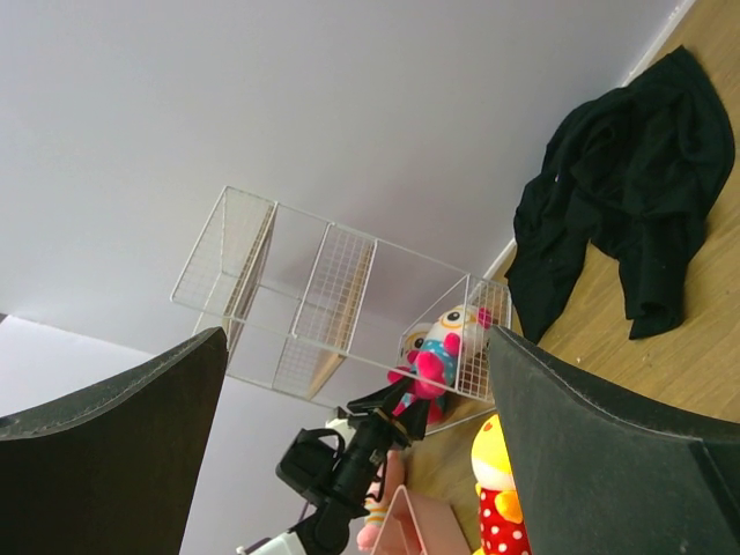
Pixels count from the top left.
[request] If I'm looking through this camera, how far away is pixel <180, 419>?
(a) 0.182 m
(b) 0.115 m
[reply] (b) 0.115 m
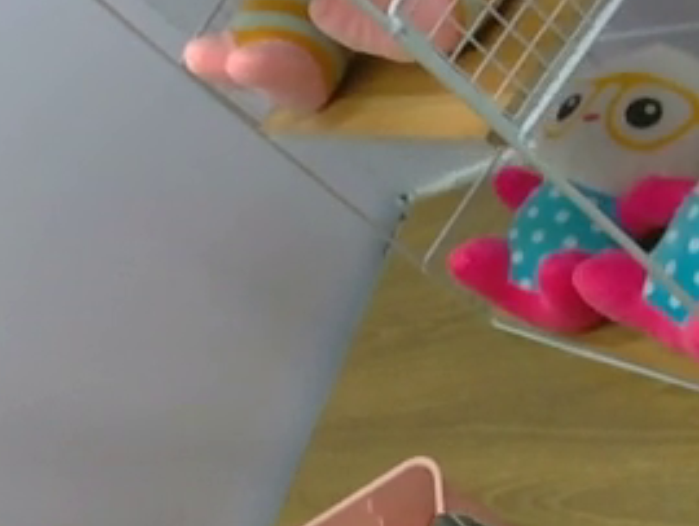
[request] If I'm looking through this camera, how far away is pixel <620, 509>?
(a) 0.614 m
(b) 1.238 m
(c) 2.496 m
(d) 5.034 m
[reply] (a) 0.614 m
